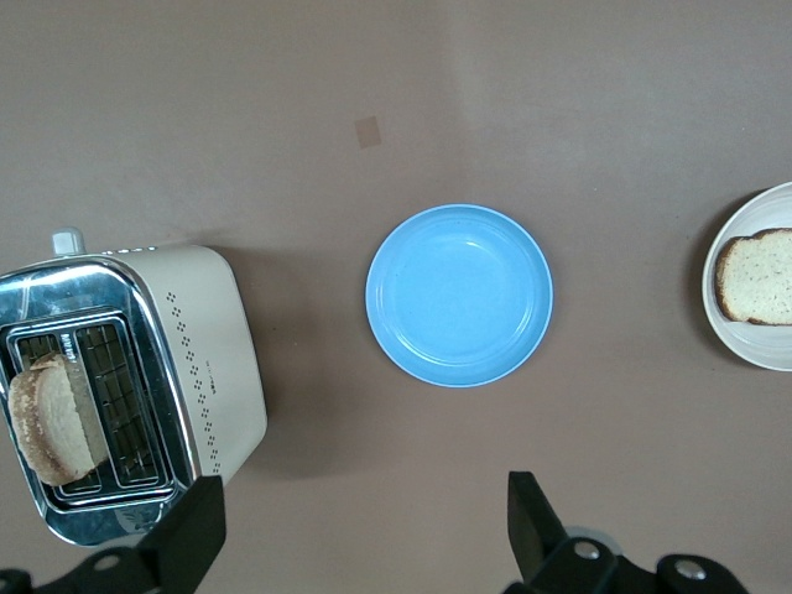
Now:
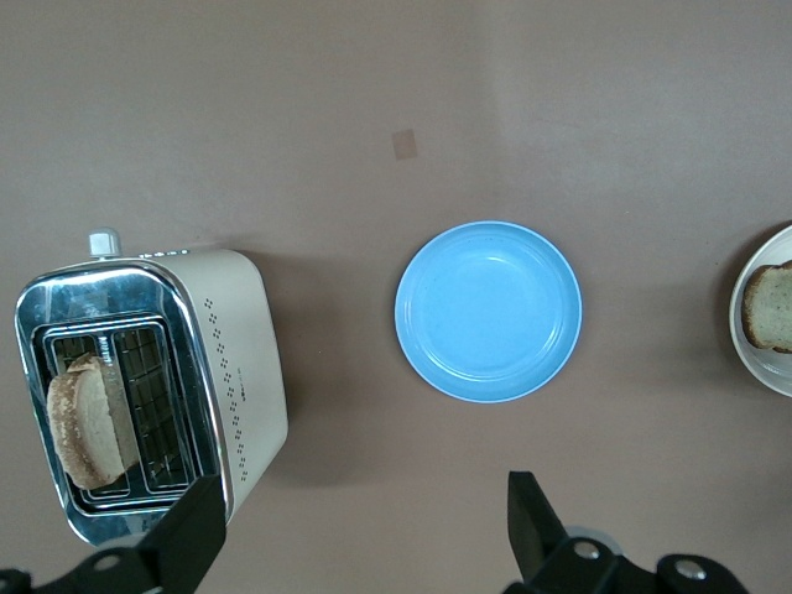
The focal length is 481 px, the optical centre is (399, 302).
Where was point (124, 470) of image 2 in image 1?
[94, 466]
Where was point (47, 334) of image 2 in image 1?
[10, 334]
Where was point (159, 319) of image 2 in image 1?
[119, 314]
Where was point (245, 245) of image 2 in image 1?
[216, 241]
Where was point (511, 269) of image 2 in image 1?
[481, 252]
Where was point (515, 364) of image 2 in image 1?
[489, 347]
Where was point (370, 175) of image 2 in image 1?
[336, 164]
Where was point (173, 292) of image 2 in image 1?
[132, 287]
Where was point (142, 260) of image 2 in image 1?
[102, 256]
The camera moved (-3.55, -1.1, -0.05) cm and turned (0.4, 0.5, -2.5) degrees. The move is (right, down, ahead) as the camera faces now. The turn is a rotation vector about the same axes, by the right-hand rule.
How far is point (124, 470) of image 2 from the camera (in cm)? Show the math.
Match in image 1: (94, 466)
Lens distortion: small
Corrected for the turn = (94, 466) rotated by (-0.4, -0.5, 2.5) degrees = (80, 457)
Parallax in x = 80 - 124 = -44 px
Pixels from centre = 80 - 399 = -319 px
Depth = (focal length * move right - pixels from centre * move ahead) / parallax = (481 * (-3.55) - (-319) * (-0.05)) / (-44) = (-1707.55 - 15.95) / (-44) = -1723.5 / (-44) = 39.2 cm
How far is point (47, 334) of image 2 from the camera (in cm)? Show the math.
Match in image 1: (10, 334)
Lens distortion: small
Corrected for the turn = (10, 334) rotated by (-0.4, -0.5, 2.5) degrees = (2, 320)
Parallax in x = 2 - 47 = -45 px
Pixels from centre = 2 - 399 = -397 px
Depth = (focal length * move right - pixels from centre * move ahead) / parallax = (481 * (-3.55) - (-397) * (-0.05)) / (-45) = (-1707.55 - 19.85) / (-45) = -1727.4 / (-45) = 38.4 cm
